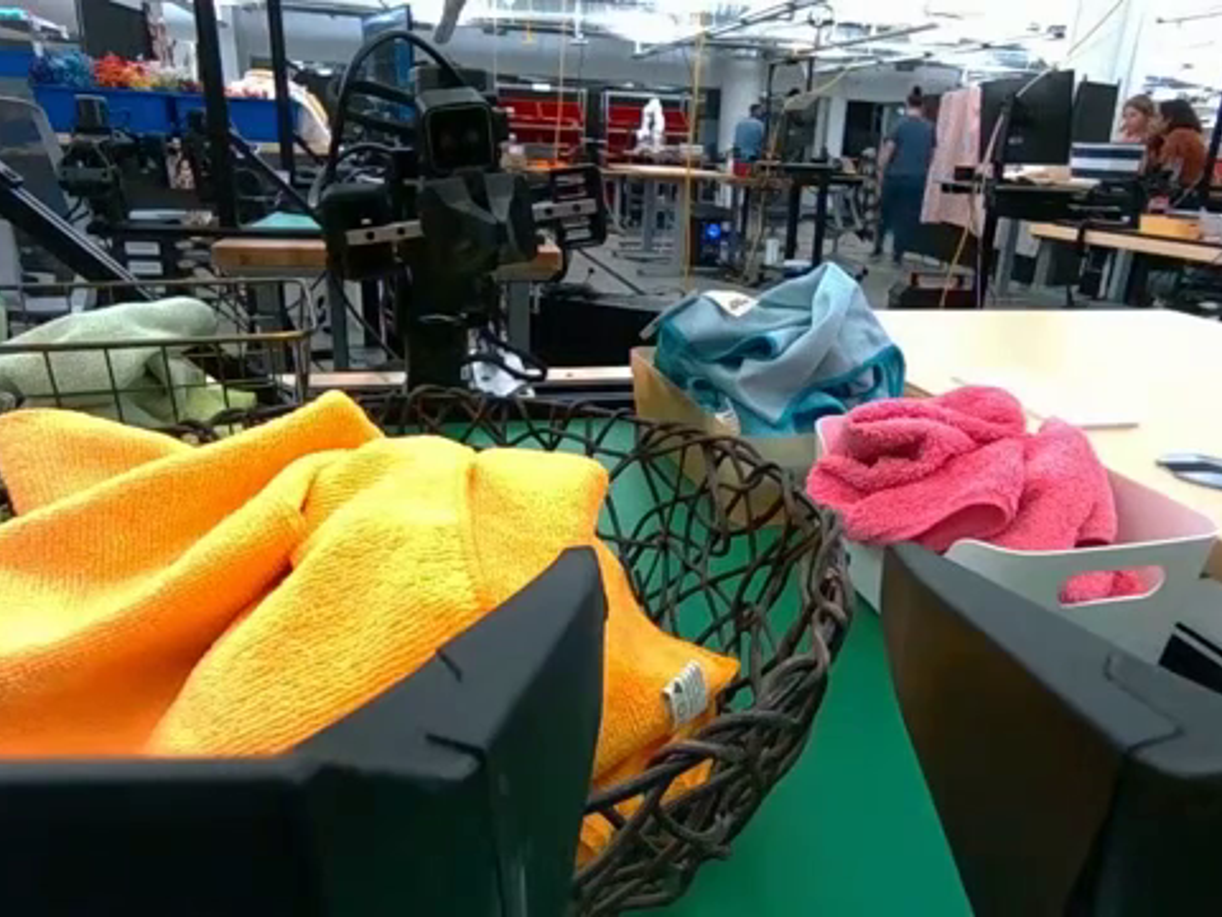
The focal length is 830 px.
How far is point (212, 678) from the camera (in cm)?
23.1
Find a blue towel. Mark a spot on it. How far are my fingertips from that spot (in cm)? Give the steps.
Where the fingertips would meet: at (738, 601), depth: about 10.9 cm
Blue towel: at (787, 357), depth: about 61.1 cm
Forward = object depth - fingertip depth = 61.1 - 10.9 = 50.2 cm
Right of the fingertips: about 8.5 cm
Down from the fingertips: about -9.4 cm
Straight-line distance = sqrt(forward^2 + right^2 + down^2) = sqrt(50.2^2 + 8.5^2 + (-9.4)^2) = 51.8 cm
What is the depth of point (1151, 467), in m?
0.657
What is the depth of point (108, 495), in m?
0.280
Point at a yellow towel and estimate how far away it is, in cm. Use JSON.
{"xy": [215, 587], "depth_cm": 26.1}
